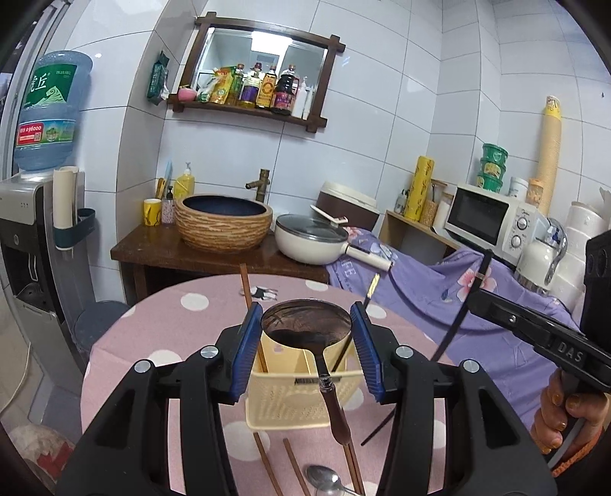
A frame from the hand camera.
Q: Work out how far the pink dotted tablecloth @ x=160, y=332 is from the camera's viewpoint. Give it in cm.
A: The distance from the camera to the pink dotted tablecloth @ x=160, y=332 is 38.5 cm.
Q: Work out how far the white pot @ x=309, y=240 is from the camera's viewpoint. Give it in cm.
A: The distance from the camera to the white pot @ x=309, y=240 is 79.4 cm.
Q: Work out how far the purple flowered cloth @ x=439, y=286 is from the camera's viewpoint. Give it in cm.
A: The distance from the camera to the purple flowered cloth @ x=439, y=286 is 80.9 cm.
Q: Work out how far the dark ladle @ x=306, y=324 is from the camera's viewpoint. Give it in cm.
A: The distance from the camera to the dark ladle @ x=306, y=324 is 11.5 cm.
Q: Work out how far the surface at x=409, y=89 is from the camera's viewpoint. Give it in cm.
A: The distance from the camera to the surface at x=409, y=89 is 107.8 cm.
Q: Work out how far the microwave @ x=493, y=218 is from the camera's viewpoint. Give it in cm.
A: The distance from the camera to the microwave @ x=493, y=218 is 74.6 cm.
